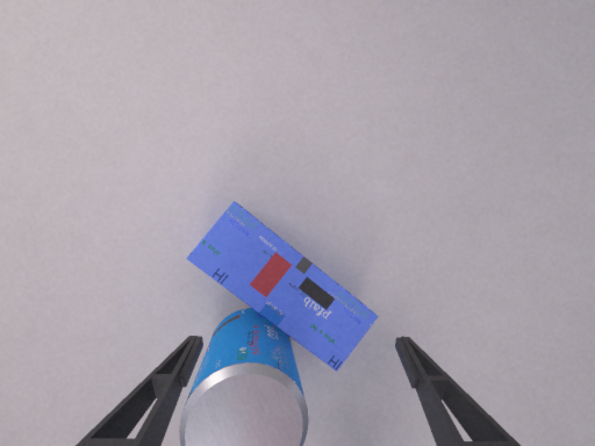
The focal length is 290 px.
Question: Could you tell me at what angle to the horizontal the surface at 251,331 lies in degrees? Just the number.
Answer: 90

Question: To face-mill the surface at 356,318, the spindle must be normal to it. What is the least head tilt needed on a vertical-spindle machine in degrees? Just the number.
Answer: 0

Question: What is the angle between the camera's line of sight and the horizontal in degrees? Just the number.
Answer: 82

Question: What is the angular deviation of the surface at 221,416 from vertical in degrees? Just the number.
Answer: 90

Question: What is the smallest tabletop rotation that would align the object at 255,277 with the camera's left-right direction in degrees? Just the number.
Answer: 39

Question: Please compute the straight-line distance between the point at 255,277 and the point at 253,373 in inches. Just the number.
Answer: 2.9

